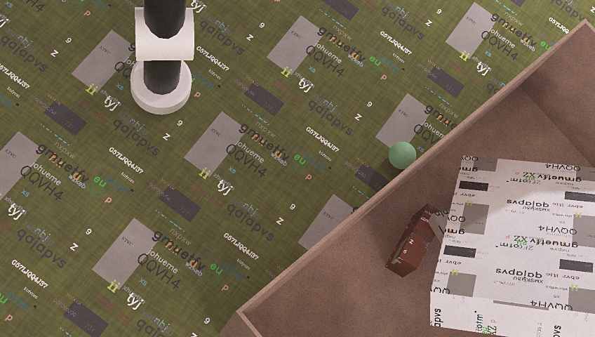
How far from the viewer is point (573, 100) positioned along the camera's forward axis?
129.1 centimetres

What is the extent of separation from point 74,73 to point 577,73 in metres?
0.71

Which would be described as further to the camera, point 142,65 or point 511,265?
point 142,65

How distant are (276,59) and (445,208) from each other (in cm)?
33.1

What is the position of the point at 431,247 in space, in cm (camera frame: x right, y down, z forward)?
(19.2, 11.3, 127.3)

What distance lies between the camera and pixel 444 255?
1078 mm

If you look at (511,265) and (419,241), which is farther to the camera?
(419,241)

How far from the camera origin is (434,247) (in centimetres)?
127.4

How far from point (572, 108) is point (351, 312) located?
0.44 m

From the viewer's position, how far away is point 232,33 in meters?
1.32

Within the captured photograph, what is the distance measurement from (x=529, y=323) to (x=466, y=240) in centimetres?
13.2

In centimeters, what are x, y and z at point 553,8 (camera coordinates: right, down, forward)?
(41.1, -25.6, 142.9)

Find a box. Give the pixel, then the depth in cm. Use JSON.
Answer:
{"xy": [412, 243], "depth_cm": 119.4}

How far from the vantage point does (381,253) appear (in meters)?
1.26

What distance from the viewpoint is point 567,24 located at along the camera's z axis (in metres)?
1.43

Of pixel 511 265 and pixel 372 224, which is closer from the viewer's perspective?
pixel 511 265

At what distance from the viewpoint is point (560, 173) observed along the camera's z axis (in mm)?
1194

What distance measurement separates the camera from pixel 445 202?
1.30 metres
